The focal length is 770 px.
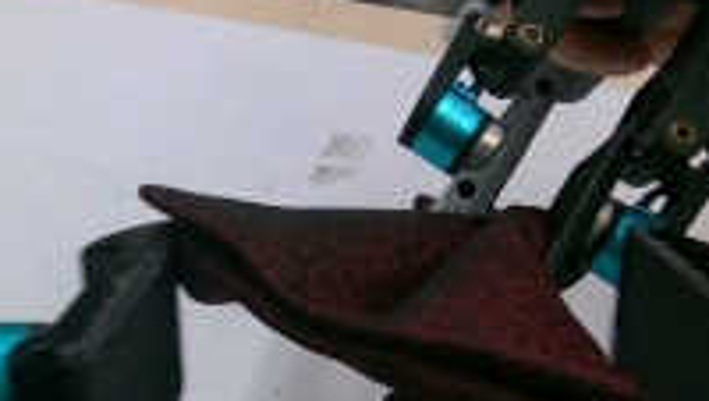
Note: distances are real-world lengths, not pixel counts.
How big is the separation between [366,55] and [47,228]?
10.03 inches

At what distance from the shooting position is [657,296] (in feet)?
0.316

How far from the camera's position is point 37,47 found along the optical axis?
0.481m

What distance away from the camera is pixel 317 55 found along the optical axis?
512 mm

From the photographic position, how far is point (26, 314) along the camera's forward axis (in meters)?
0.301

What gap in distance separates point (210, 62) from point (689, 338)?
433 millimetres

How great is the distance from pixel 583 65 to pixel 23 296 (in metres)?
0.232

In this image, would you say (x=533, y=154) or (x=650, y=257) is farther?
(x=533, y=154)

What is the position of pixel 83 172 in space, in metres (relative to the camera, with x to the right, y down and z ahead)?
(-0.136, -0.014, 0.381)

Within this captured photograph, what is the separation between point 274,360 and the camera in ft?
0.975

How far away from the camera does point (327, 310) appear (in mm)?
87

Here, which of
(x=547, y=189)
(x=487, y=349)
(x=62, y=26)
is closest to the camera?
(x=487, y=349)

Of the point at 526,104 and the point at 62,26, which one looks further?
the point at 62,26

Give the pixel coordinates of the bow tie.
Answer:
(405,289)

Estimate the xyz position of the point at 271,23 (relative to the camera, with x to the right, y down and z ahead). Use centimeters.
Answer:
(-6.1, -12.9, 56.6)

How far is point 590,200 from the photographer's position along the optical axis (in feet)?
0.488

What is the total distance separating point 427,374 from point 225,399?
8.40 inches

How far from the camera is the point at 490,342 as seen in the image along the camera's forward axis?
0.260 ft
